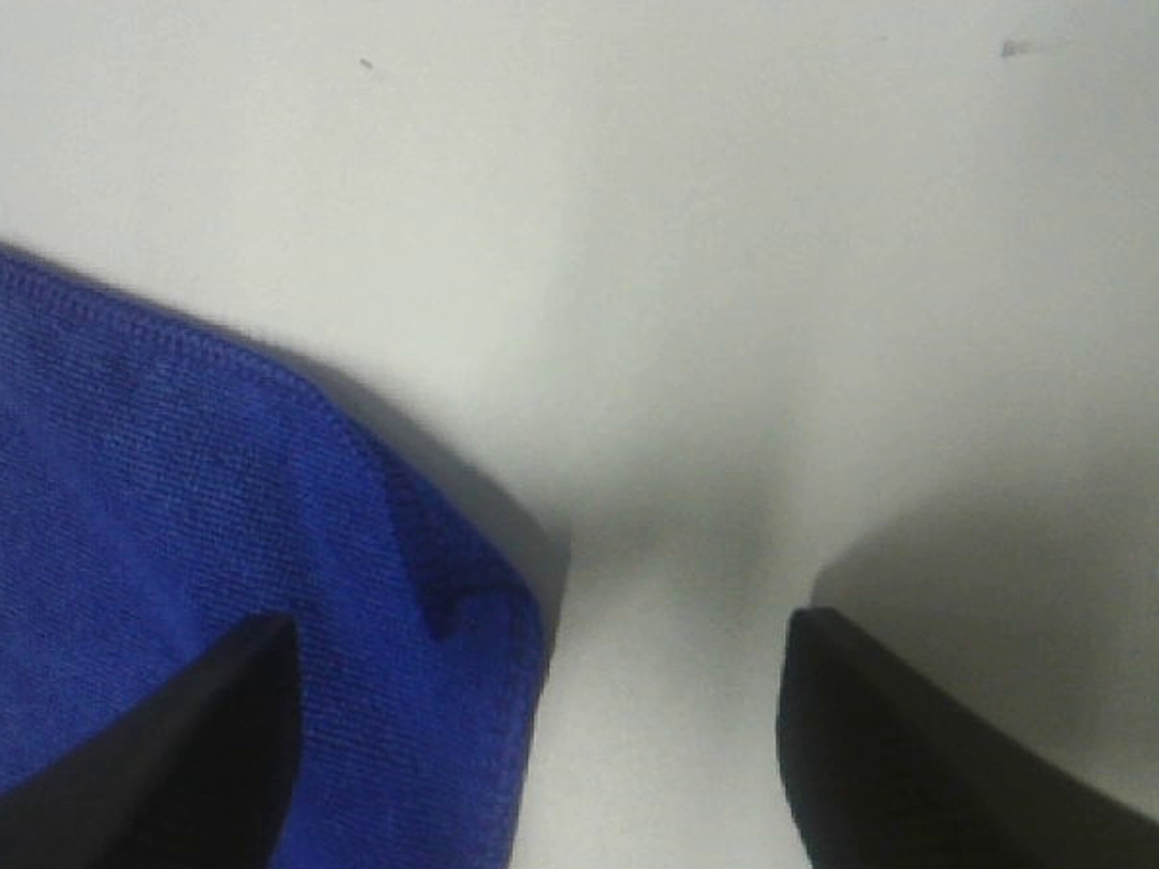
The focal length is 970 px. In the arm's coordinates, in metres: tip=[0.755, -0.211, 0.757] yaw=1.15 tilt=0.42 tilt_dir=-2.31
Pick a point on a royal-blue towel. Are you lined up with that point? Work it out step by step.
Royal-blue towel: at (138, 484)
Going straight down, the gripper lands at: (594, 618)
Error right in the image ≈ -0.077 m
Error up in the image ≈ 0.013 m
Image right, in the arm's axes = (cos(yaw), sin(yaw)) = (cos(1.15), sin(1.15)) = (0.408, 0.913)
Image up, in the arm's axes = (-sin(yaw), cos(yaw)) = (-0.913, 0.408)
Move = error right × image right + error up × image up = -0.077 × (0.408, 0.913) + 0.013 × (-0.913, 0.408) = (-0.043, -0.065) m
Goal = tip + move = (0.755, -0.211) + (-0.043, -0.065) = (0.712, -0.276) m
Length of the move = √((-0.043)² + (-0.065)²) = 0.078 m
Lined up (within 0.02 m)? 0.078 ≥ 0.02, so no
